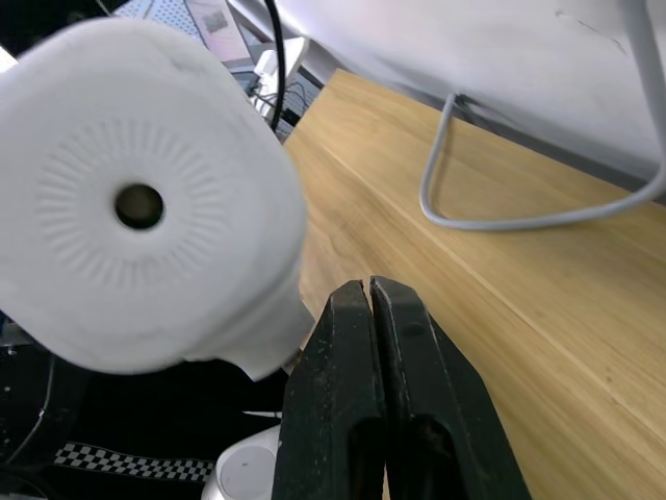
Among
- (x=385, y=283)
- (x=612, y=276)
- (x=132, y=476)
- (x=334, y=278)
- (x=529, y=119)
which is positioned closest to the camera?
(x=385, y=283)

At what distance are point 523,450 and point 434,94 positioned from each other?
1.242ft

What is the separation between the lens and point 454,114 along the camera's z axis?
1.250ft

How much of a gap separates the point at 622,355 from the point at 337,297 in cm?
21.0

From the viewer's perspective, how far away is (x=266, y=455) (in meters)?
0.396

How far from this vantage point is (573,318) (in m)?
0.239

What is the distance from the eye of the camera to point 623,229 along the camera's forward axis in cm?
23.7

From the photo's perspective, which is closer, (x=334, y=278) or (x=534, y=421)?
(x=534, y=421)

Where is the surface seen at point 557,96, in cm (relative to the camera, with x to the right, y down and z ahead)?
(14.5, -9.9, 26.2)

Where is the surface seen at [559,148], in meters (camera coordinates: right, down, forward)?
(0.187, -0.083, 0.335)

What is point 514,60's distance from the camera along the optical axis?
26.3 cm

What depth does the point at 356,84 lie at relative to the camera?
51.4 centimetres

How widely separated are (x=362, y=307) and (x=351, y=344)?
1.1 cm

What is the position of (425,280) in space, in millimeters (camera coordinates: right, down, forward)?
(71, 26, 322)

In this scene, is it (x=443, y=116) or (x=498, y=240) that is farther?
(x=443, y=116)

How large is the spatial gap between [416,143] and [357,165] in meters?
0.078

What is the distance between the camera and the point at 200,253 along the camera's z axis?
3.08 inches

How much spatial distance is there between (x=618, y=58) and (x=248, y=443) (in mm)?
425

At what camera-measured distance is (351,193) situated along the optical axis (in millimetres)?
432

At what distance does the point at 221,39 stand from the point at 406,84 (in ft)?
1.902

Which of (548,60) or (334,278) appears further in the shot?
(334,278)

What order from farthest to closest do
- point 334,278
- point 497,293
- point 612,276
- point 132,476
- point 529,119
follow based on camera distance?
point 132,476
point 334,278
point 529,119
point 497,293
point 612,276

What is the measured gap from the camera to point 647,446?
198 mm
